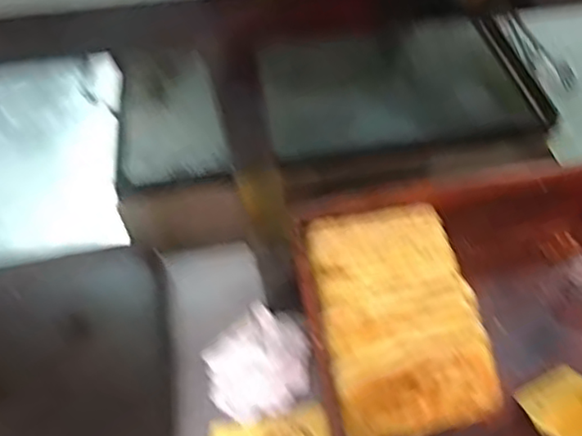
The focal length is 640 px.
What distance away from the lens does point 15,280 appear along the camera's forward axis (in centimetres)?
88.1

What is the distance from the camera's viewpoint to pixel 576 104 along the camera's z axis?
103.1cm

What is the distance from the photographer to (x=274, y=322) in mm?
762

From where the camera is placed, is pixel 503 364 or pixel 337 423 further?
pixel 503 364

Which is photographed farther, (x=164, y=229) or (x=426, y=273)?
(x=164, y=229)

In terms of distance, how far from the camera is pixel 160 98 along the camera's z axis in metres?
1.030

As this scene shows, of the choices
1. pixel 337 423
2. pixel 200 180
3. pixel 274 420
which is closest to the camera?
pixel 337 423

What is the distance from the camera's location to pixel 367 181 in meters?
0.933

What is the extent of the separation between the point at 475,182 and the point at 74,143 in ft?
2.416

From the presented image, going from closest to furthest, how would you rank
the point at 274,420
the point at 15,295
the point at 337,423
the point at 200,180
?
the point at 337,423 → the point at 274,420 → the point at 15,295 → the point at 200,180

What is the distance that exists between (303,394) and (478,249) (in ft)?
0.937

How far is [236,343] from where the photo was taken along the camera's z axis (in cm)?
74.9

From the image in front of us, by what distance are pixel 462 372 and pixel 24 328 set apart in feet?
1.691

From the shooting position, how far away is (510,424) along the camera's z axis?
0.659 metres

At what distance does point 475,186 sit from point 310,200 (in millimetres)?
238

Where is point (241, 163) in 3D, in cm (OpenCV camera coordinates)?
(-4.4, -5.1, 63.5)

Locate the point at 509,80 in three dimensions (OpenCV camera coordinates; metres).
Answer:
(0.355, -0.224, 1.012)

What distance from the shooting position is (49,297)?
86.1cm

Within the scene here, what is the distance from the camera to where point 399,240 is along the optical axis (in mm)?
765

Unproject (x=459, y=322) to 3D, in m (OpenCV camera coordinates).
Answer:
(0.186, 0.116, 0.685)

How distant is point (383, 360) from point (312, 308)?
0.097m

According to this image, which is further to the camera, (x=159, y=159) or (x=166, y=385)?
(x=159, y=159)

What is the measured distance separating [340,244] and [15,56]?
2.333 feet
